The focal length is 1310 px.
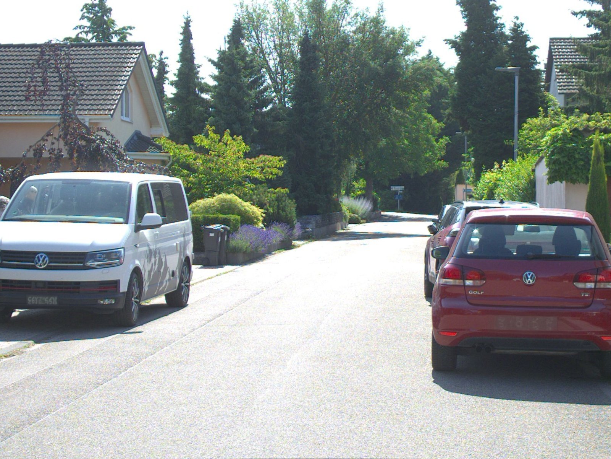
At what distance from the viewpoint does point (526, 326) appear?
1120 centimetres

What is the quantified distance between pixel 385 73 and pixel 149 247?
145 ft

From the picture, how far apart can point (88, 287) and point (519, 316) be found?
6.31 metres

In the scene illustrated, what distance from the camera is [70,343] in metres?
14.6

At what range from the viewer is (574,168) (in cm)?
2243

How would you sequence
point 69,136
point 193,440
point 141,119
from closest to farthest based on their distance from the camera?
point 193,440
point 69,136
point 141,119

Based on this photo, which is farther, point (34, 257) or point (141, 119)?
point (141, 119)

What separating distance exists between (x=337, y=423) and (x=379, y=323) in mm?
7043

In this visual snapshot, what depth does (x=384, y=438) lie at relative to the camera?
8.78 meters

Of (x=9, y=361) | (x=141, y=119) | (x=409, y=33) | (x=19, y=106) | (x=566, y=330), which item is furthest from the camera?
(x=409, y=33)

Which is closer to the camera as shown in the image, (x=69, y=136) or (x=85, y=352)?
(x=85, y=352)

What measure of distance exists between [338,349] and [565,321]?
10.4 feet

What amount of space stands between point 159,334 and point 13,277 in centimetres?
190

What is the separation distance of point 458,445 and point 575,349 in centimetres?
288

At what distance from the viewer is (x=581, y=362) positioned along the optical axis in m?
11.6

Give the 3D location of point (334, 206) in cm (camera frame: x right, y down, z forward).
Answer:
(128, -99, 5701)

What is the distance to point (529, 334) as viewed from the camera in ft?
36.5

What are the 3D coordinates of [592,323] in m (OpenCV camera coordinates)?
(2.42, 0.79, 11.04)

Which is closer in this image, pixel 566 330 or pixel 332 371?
pixel 566 330

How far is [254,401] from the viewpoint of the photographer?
10.2 meters

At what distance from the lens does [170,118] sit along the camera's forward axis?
153ft

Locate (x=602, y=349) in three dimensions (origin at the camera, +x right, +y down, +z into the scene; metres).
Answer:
(2.52, 1.01, 11.11)

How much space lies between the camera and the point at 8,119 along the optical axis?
39386 mm
